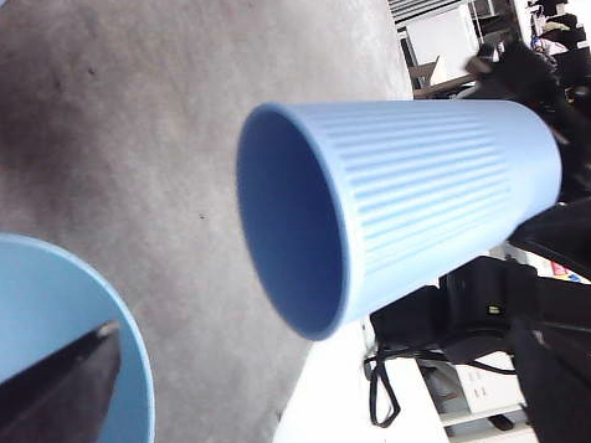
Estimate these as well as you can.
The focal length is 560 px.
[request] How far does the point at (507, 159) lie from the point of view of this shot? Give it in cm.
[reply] 17.0 cm
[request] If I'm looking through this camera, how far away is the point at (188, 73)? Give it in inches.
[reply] 14.1 in
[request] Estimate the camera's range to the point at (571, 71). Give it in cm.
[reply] 27.0 cm
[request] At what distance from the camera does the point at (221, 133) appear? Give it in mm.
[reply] 380 mm
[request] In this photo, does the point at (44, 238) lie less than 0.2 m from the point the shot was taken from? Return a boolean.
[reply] False
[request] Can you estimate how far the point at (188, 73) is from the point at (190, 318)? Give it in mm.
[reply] 152 mm
